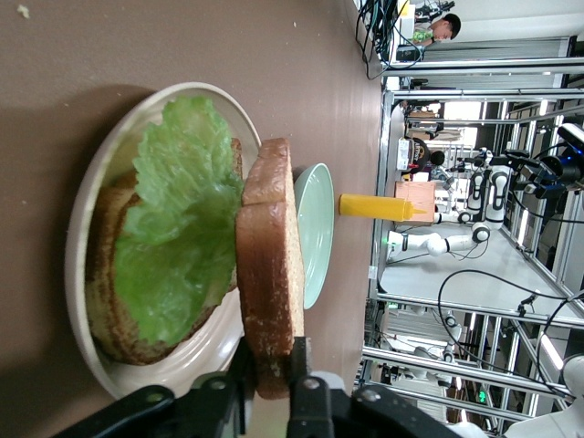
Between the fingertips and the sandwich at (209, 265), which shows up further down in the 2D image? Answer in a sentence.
The fingertips are further down in the 2D image.
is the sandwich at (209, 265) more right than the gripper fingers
Nope.
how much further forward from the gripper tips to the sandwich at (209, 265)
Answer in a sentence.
In the pointing direction, the distance still to close between the jaws and the sandwich at (209, 265) is 0.016 m.
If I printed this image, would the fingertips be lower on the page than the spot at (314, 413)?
Nope.
